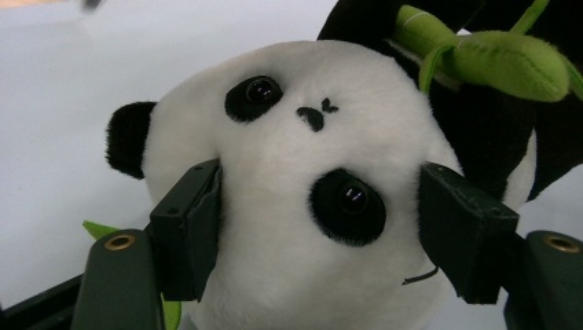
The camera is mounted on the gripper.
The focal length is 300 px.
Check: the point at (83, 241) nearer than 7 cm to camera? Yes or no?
no
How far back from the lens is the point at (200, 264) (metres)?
roughly 0.073 m
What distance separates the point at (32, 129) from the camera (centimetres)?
roughly 18.4 cm
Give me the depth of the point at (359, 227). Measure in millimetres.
roughly 85 mm
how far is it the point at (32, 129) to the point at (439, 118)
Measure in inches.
roughly 8.9 in
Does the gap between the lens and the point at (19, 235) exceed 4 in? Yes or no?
yes
